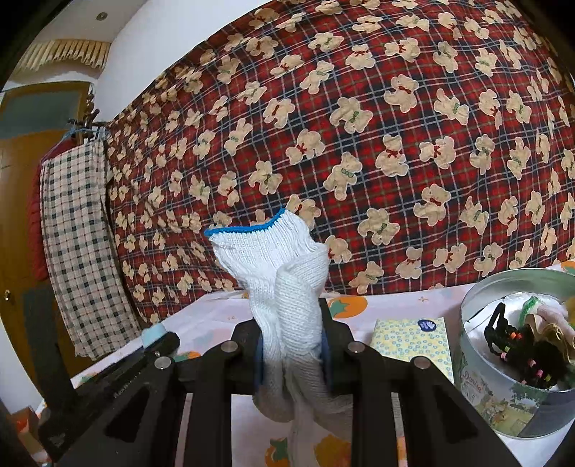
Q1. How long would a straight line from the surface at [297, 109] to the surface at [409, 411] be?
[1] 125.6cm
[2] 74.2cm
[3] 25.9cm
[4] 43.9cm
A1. [4]

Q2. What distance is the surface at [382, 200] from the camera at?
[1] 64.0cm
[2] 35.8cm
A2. [2]

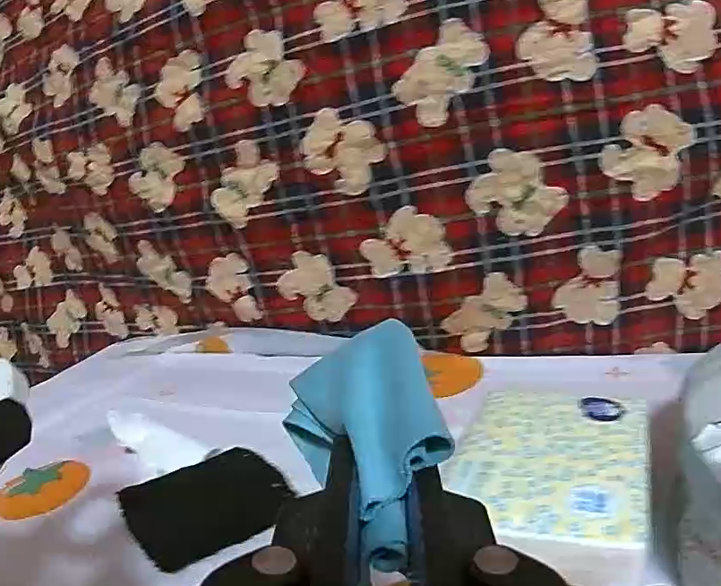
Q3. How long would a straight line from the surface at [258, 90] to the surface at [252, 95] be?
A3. 0.8cm.

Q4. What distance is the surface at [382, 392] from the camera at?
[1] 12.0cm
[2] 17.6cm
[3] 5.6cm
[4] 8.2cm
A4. [1]

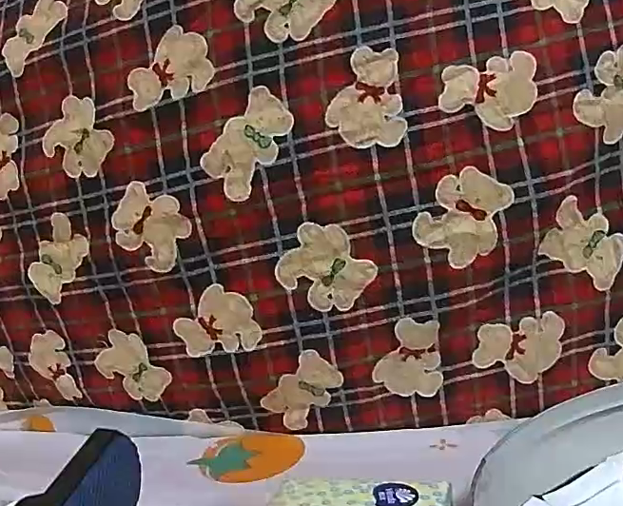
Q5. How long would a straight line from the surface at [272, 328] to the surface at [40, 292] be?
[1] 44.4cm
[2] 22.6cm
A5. [2]

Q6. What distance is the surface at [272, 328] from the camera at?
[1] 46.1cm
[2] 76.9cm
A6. [1]

